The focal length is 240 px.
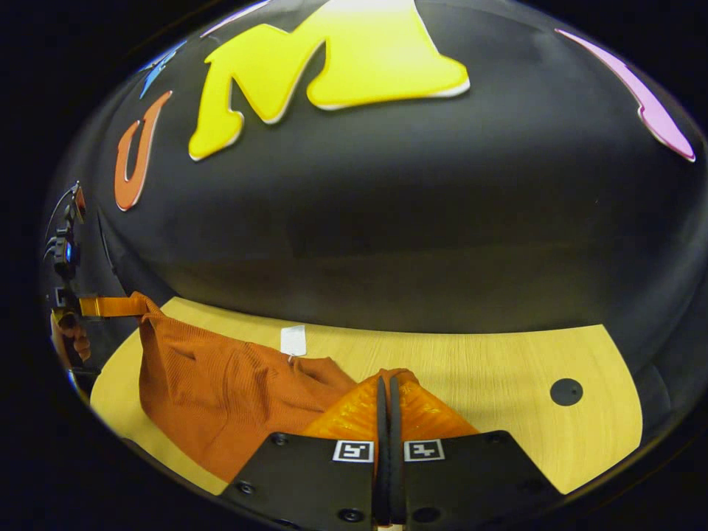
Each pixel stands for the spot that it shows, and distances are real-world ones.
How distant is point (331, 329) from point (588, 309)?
0.51 metres

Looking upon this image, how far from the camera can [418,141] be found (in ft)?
0.73

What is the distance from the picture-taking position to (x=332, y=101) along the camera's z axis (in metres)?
0.21

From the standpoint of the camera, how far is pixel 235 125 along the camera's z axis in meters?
0.25

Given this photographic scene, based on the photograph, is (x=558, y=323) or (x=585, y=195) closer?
(x=585, y=195)

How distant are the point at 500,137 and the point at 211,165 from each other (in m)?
0.41

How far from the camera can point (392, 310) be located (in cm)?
39.2

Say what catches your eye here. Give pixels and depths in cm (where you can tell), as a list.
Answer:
- garment (210,384)
- white label (293,340): 43.9 cm
- dark cap (566,391): 19.4 cm
- light wooden table (490,369): 29.1 cm

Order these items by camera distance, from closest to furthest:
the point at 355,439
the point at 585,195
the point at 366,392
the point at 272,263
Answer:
the point at 355,439 → the point at 366,392 → the point at 585,195 → the point at 272,263

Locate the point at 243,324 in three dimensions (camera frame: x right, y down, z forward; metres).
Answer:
(-0.264, 0.151, 0.501)

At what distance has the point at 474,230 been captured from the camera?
0.886 feet

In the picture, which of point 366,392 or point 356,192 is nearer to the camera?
point 366,392

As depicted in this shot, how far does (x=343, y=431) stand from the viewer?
74 mm

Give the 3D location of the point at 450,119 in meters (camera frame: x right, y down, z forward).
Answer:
(0.097, -0.181, 0.196)

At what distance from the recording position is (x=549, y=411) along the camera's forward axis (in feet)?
0.59

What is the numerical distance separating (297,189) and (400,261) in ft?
0.60

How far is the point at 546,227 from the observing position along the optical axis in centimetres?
23.2

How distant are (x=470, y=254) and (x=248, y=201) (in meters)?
0.34
